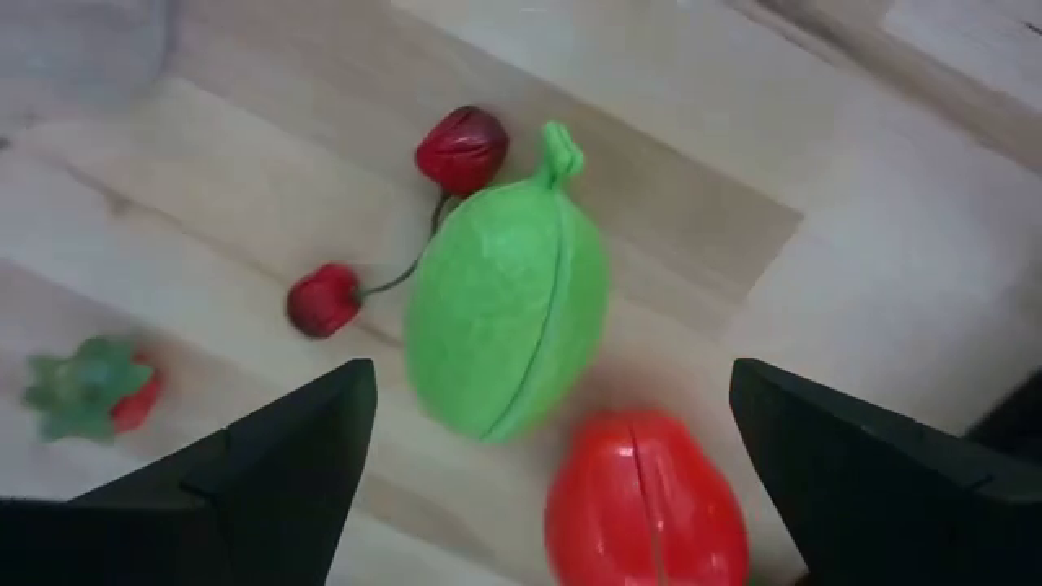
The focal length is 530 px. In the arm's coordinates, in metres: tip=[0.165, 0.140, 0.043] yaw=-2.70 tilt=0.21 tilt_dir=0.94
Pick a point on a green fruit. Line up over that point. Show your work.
Green fruit: at (507, 310)
Spot straight below the gripper: (576, 351)
Gap right in the picture: about -0.016 m
Gap up in the picture: about 0.011 m
Picture right, in the arm's axes = (cos(yaw), sin(yaw)) = (cos(-2.70), sin(-2.70)) = (-0.904, -0.427)
Picture up, in the arm's axes = (-sin(yaw), cos(yaw)) = (0.427, -0.904)
Move = gap right * picture right + gap up * picture up = -0.016 * (-0.904, -0.427) + 0.011 * (0.427, -0.904) = (0.019, -0.003) m
New position = tip + move = (0.165, 0.140) + (0.019, -0.003) = (0.184, 0.137) m
Length of the move = sqrt(0.019^2 + (-0.003)^2) = 0.019 m
Lined up to begin with (within 0.02 m)? 0.019 < 0.02, so yes
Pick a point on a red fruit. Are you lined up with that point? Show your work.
Red fruit: at (645, 497)
Spot straight below the gripper: (576, 351)
Gap right in the picture: about 0.020 m
Gap up in the picture: about -0.046 m
Picture right, in the arm's axes = (cos(yaw), sin(yaw)) = (cos(-2.70), sin(-2.70)) = (-0.904, -0.427)
Picture up, in the arm's axes = (-sin(yaw), cos(yaw)) = (0.427, -0.904)
Move = gap right * picture right + gap up * picture up = 0.020 * (-0.904, -0.427) + (-0.046) * (0.427, -0.904) = (-0.038, 0.033) m
New position = tip + move = (0.165, 0.140) + (-0.038, 0.033) = (0.127, 0.173) m
Length of the move = sqrt((-0.038)^2 + 0.033^2) = 0.050 m
Lined up (within 0.02 m)? 0.050 >= 0.02, so no
